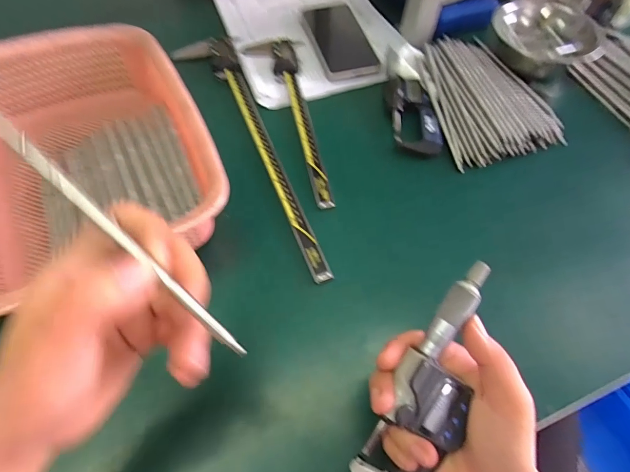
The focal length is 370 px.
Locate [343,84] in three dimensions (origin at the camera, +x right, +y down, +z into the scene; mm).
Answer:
(36, -189, 456)

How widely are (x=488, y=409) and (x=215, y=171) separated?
0.825 ft

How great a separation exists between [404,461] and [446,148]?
306 millimetres

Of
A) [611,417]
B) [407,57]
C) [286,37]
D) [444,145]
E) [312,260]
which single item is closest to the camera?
[312,260]

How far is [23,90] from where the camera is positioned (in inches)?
15.38

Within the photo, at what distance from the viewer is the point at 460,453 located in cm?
22.7

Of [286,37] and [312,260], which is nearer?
[312,260]

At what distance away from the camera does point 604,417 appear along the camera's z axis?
2.549 ft

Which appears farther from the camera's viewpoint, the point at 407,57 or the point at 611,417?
the point at 611,417

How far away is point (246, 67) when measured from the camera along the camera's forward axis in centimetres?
46.6

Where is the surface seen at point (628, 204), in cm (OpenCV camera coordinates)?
(31.5, -3.1, 36.8)

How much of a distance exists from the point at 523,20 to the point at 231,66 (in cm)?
37.2

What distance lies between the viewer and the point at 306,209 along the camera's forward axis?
0.363 metres

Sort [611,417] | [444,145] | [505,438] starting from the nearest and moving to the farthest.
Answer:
1. [505,438]
2. [444,145]
3. [611,417]

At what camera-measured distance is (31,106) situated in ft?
1.326

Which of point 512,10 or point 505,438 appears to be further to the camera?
point 512,10

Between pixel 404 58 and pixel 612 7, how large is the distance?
0.300 meters

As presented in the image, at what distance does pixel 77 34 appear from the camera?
0.382m

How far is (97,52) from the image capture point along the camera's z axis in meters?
0.397

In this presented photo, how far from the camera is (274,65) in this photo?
463 mm

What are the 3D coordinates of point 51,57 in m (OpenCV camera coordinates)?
(-0.278, -0.188, 0.386)

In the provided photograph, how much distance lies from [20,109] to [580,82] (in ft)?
2.144

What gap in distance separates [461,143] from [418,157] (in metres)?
0.048
